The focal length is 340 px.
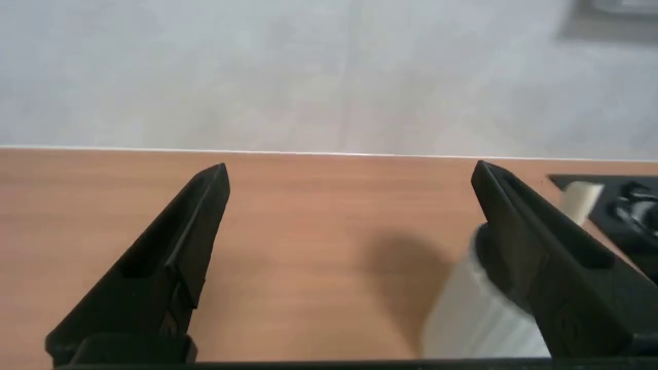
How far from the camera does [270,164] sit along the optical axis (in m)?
0.773

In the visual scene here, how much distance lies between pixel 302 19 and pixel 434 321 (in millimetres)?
562

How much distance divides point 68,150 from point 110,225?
0.286 meters

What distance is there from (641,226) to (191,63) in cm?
103.5

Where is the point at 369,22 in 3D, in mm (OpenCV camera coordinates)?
(77, -323, 646)

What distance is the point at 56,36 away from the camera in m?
0.610

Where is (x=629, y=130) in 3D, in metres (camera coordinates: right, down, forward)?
(0.815, -0.158, 0.897)

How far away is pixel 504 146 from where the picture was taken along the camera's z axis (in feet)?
2.905

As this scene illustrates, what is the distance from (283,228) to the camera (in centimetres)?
62.0

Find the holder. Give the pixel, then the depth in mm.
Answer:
[478,307], 328 mm

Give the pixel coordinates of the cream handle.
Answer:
(584, 200)

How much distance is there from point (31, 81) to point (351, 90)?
651 millimetres

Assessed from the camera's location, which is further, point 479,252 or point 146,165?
point 146,165

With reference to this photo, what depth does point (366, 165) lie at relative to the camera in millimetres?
819

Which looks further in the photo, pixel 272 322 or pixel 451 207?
pixel 451 207

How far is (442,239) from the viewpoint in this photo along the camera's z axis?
64.9 cm

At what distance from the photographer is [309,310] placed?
497mm

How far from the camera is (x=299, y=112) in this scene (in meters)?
0.759
